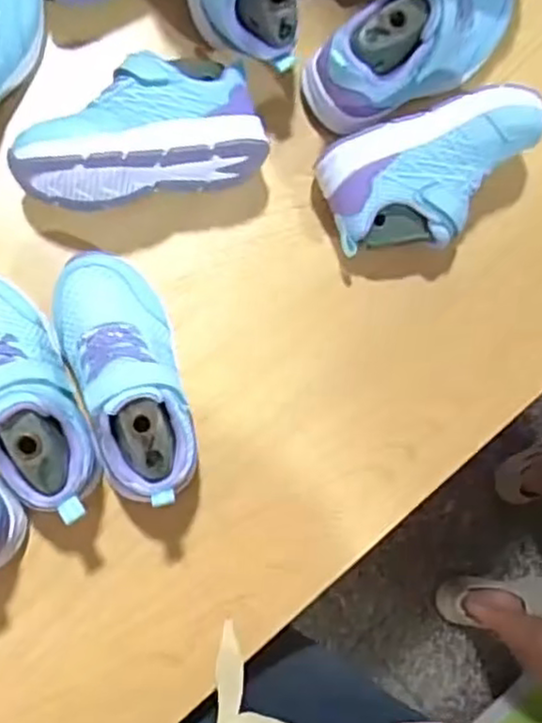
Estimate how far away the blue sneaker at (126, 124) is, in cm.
42.8
